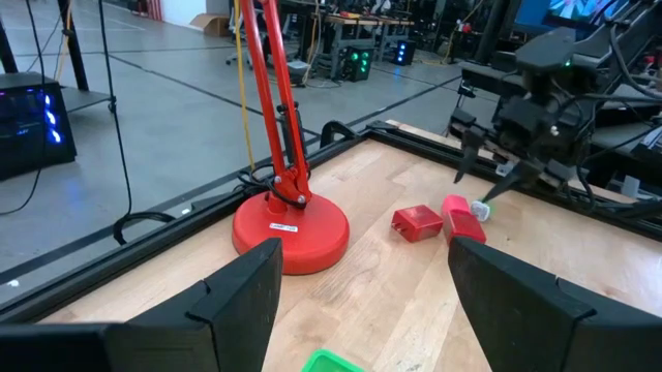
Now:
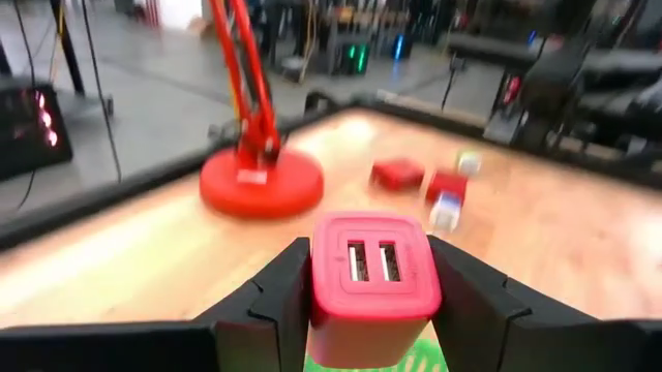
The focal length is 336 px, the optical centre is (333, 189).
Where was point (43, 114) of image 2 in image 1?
[50, 114]
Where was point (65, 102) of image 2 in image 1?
[69, 97]
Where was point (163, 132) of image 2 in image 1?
[166, 133]
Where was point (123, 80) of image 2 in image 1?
[126, 76]
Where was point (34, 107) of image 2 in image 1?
[41, 108]
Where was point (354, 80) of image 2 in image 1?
[356, 84]
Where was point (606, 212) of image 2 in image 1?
[612, 265]
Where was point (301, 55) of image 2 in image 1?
[304, 57]
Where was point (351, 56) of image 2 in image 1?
[354, 61]
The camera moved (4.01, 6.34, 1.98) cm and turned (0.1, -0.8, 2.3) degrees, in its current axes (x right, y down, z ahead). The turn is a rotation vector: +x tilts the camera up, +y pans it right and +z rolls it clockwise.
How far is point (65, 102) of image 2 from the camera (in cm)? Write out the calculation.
Match in image 1: (69, 97)
Lens distortion: small
Without the rotation = (69, 97) rotated by (-0.1, 0.8, -2.3) degrees = (73, 109)
Shift in x = 73 − 65 = 8 px, too small to triangulate
Depth by eye ≈ 260.6 cm
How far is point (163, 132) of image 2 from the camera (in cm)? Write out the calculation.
Match in image 1: (166, 133)
Lens distortion: small
Without the rotation = (166, 133) rotated by (-0.1, 0.8, -2.3) degrees = (170, 141)
Shift in y = 141 − 132 = 9 px, too small to triangulate
Depth by eye ≈ 256.5 cm
